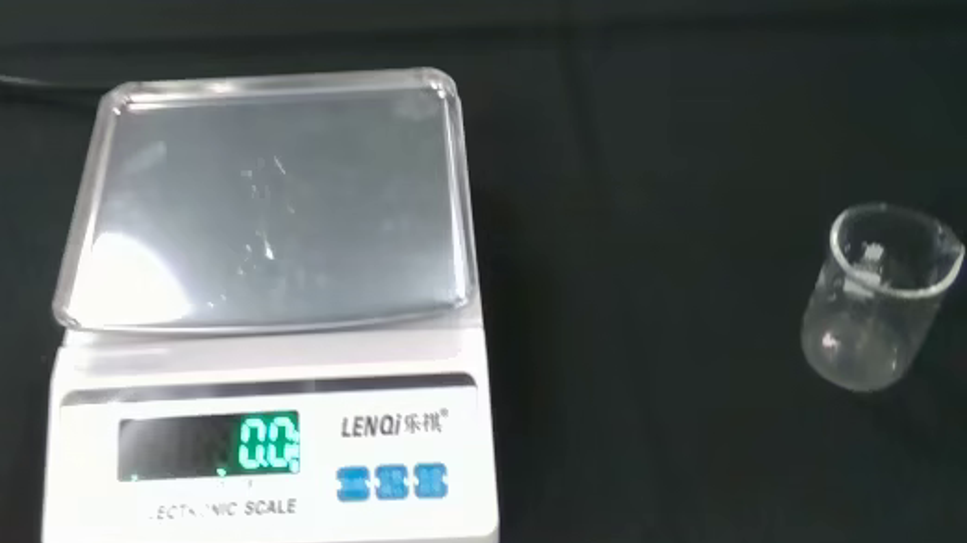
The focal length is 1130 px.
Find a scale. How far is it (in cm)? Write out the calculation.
Position in the image: (269, 391)
Edges: (67, 329), (479, 310)
Size in the image = sqrt((479 - 67)^2 + (329 - 310)^2) = 412 px
True size: about 18.0 cm
Distance = focal length * true size / size in the image = 1130 * 18.0 / 412 = 49.4 cm
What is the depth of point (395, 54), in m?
0.718
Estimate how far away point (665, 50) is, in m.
0.713
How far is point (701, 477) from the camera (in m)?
0.503
